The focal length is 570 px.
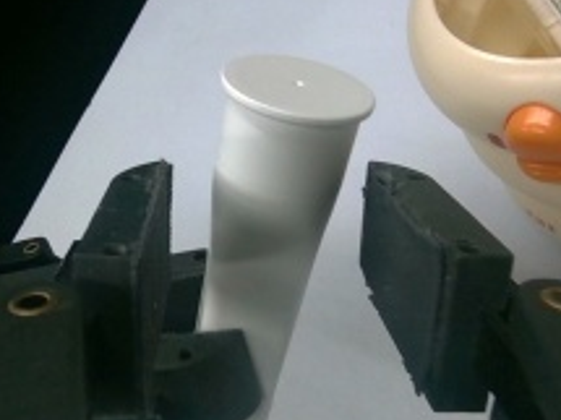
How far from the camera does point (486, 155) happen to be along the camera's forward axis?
17.4 cm

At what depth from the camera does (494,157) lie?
16.9 cm

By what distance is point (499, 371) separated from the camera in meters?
0.072

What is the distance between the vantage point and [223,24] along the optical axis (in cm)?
42.3

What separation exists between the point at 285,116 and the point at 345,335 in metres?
0.173

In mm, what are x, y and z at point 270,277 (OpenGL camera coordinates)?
(-2, -13, -114)

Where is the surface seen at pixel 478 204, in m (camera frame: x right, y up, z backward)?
(0.078, 0.003, -0.235)

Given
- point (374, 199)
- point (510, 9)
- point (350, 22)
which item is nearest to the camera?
point (374, 199)

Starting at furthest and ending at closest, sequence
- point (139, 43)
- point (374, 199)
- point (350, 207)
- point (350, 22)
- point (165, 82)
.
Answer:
1. point (139, 43)
2. point (165, 82)
3. point (350, 22)
4. point (350, 207)
5. point (374, 199)

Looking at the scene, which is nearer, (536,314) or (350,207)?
(536,314)

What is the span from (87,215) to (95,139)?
8.2cm

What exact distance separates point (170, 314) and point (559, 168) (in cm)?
9.8

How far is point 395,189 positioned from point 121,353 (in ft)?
0.160

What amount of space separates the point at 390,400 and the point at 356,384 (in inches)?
0.62

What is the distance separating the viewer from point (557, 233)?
19.4 centimetres

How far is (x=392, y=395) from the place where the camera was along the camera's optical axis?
0.732ft

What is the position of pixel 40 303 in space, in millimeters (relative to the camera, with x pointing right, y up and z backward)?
(-31, -12, -70)

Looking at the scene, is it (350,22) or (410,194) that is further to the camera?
(350,22)

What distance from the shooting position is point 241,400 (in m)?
0.124

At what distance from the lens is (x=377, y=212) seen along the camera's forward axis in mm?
95

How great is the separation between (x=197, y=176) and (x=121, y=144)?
0.114m

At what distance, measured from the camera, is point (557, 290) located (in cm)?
7.6

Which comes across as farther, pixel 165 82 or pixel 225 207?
pixel 165 82
